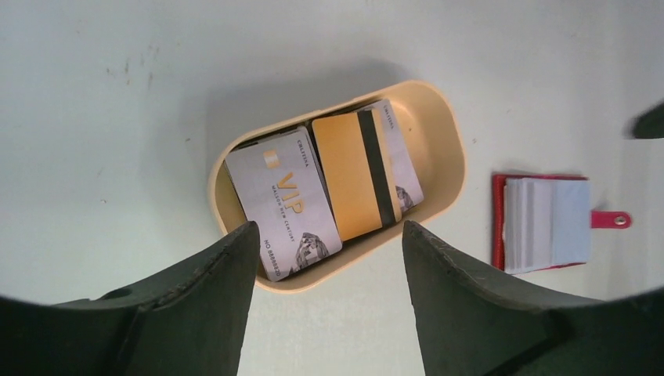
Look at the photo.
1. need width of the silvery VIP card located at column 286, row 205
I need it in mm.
55 mm, roughly.
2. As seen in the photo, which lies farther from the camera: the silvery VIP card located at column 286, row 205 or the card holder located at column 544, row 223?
The card holder, I'd say.
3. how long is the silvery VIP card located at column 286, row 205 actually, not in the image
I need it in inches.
Estimated 3 in.
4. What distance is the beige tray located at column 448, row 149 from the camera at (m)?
0.27 m from the camera.
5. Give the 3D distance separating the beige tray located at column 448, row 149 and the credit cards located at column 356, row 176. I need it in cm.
Looks like 9 cm.
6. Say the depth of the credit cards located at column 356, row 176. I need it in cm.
Estimated at 24 cm.
